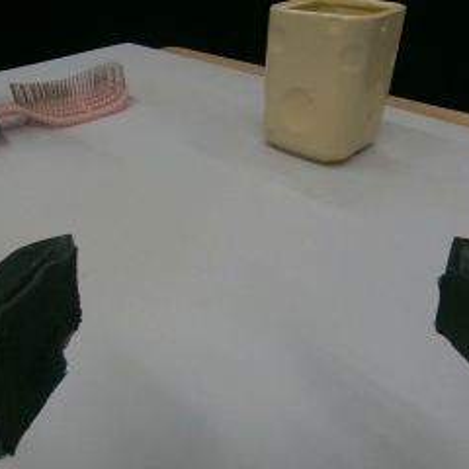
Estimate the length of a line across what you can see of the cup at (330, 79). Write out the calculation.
Actual size: about 9.5 cm
Edges: (266, 74), (389, 84)
Apparent size = sqrt((389 - 266)^2 + (84 - 74)^2) = 123 px
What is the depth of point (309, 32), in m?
0.29
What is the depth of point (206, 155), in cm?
35.8
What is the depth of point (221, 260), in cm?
24.6
